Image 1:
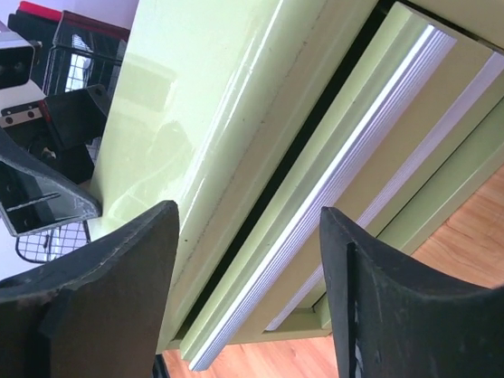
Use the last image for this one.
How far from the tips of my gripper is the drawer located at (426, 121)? Estimated at 9.3 centimetres.
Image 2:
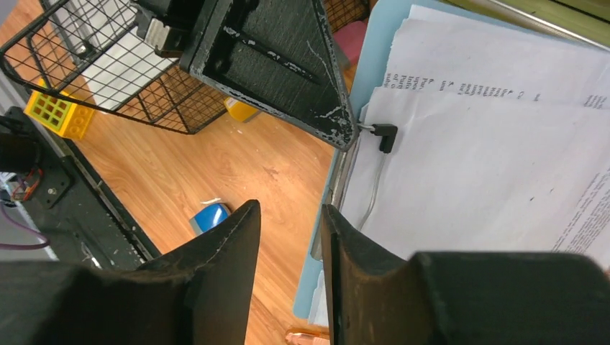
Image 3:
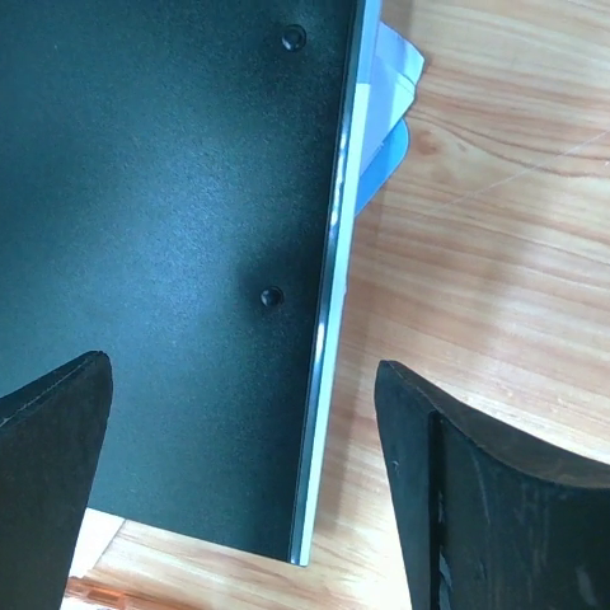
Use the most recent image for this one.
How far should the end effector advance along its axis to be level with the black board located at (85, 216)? Roughly 8.3 centimetres ahead of the tips.
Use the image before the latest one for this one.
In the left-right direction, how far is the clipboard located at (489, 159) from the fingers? 12.7 centimetres right to line up with the clipboard located at (489, 159).
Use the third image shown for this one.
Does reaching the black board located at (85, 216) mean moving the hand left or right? Pretty sure it's left.
